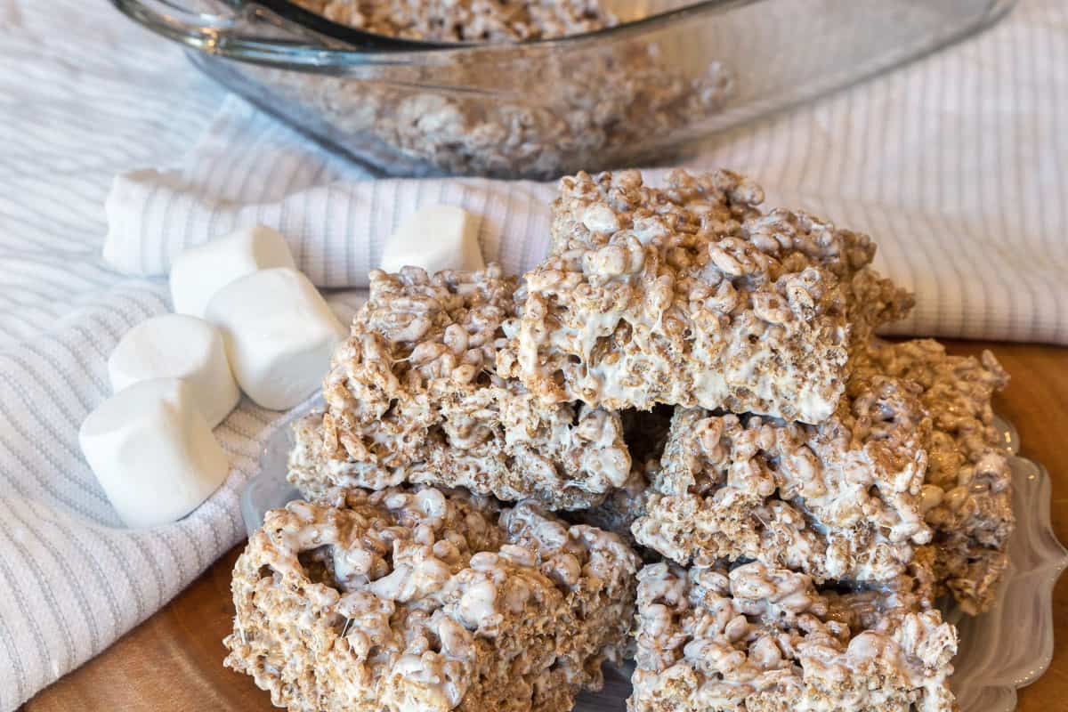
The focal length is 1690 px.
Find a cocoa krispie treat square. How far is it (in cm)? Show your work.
Position in the image: (693, 299)
Endpoints: (527, 289), (904, 305)
Size in pixels = sqrt((904 - 527)^2 + (305 - 289)^2) = 377 px
Physical size ≈ 6.9 cm
Distance = focal length * physical size / size in pixels = 1690 * 6.9 / 377 = 30.9 cm
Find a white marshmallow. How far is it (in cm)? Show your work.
Position in the image: (153, 451)
Endpoints: (122, 391), (185, 514)
Size in pixels = sqrt((185 - 122)^2 + (514 - 391)^2) = 138 px
Physical size ≈ 3.0 cm
Distance = focal length * physical size / size in pixels = 1690 * 3.0 / 138 = 36.7 cm
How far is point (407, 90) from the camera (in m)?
0.447
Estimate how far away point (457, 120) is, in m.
0.449
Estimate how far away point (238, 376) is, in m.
0.393
